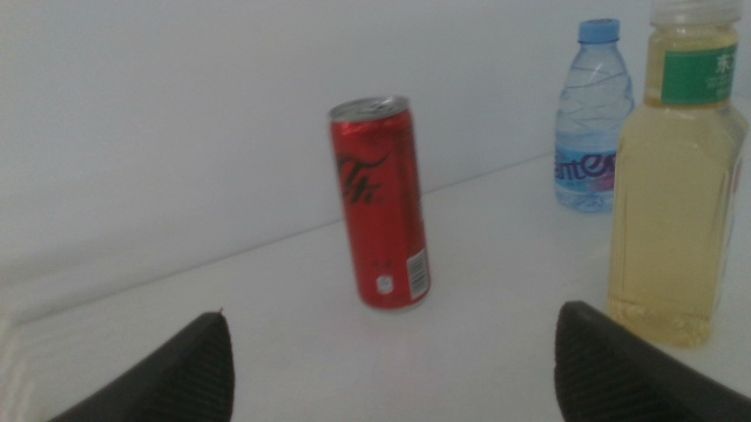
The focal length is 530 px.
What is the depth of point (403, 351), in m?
0.361
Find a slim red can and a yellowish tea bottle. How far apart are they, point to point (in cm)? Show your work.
Slim red can: pixel (381, 202), depth ≈ 33.9 cm
Yellowish tea bottle: pixel (674, 176), depth ≈ 27.7 cm
Gap across the image ≈ 15.2 cm
Depth gap = 33.9 − 27.7 = 6.2 cm
Total distance = √(gap across the image² + depth gap²) = √(15.2² + 6.2²) = 16.4 cm
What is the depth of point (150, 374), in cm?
8.7
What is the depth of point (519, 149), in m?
0.609
